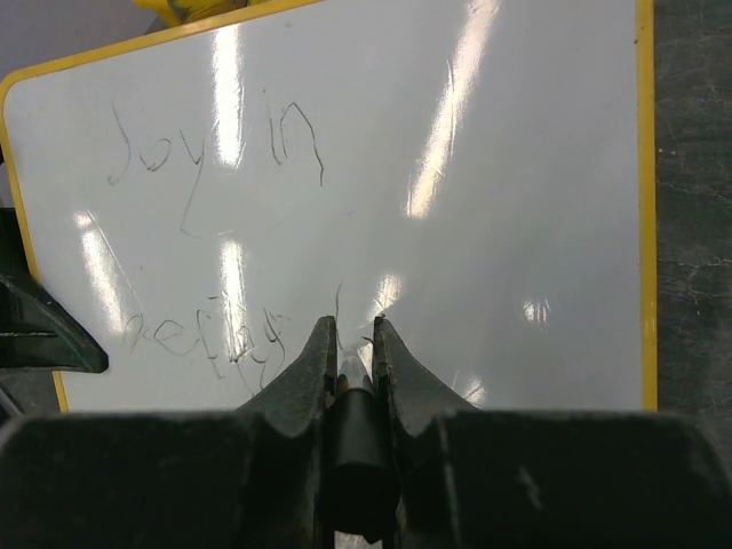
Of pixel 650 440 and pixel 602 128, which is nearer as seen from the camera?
pixel 650 440

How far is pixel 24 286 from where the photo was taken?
0.910ft

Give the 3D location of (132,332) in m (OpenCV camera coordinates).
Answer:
(-0.141, 0.035, 0.271)

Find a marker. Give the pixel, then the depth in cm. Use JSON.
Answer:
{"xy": [357, 395], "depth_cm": 10.0}

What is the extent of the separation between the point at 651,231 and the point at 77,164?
0.302 metres

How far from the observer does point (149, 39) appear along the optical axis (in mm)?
233

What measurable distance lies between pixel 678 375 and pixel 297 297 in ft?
0.694

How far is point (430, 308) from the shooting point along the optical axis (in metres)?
0.214

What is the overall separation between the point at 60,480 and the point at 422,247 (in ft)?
0.616

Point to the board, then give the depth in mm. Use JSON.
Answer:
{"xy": [515, 172], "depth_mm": 193}

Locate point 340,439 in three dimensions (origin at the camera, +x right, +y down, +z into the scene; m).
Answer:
(-0.004, 0.030, 0.080)

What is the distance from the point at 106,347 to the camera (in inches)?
10.94

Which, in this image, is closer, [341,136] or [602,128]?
[602,128]

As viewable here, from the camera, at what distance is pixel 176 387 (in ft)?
0.876

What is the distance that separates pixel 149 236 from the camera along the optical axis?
25.5 cm

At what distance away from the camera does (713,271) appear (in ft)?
0.831

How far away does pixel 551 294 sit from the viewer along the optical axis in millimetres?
198

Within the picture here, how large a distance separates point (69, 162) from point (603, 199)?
28.7cm

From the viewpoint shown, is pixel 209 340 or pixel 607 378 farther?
pixel 209 340
